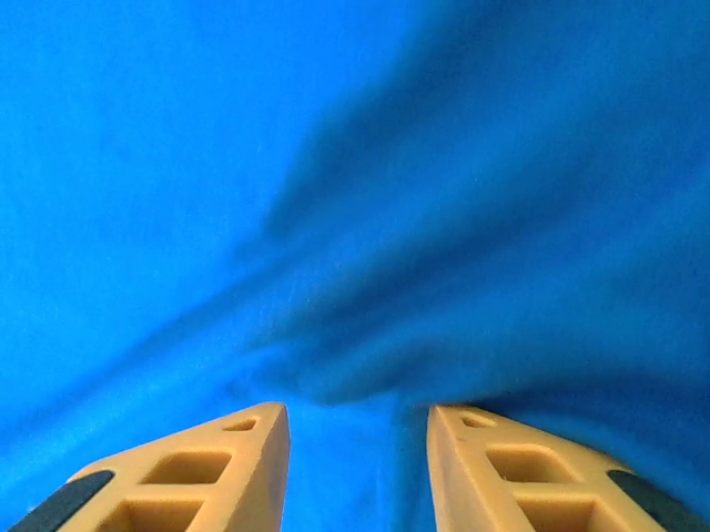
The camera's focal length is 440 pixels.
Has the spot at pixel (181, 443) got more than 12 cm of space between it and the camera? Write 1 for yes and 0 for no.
0
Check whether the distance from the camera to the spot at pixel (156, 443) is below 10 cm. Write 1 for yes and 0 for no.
1
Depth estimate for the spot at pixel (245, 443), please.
~7.2 cm.
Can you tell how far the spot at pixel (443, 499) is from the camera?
~8.1 cm.
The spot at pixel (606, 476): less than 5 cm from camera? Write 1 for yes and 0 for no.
0
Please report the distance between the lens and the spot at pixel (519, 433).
~7.5 cm.
